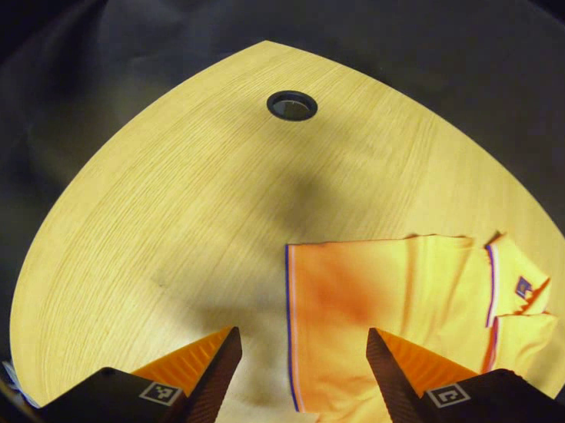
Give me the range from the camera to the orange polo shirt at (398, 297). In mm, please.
It's about 188 millimetres away.
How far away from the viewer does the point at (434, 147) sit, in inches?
I'd say 10.5 inches.
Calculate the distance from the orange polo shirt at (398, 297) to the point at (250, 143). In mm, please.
approx 216 millimetres
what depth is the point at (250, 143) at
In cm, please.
The depth is 23.4 centimetres.
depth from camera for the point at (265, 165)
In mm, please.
The point at (265, 165) sits about 226 millimetres away.
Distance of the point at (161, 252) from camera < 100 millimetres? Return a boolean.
False
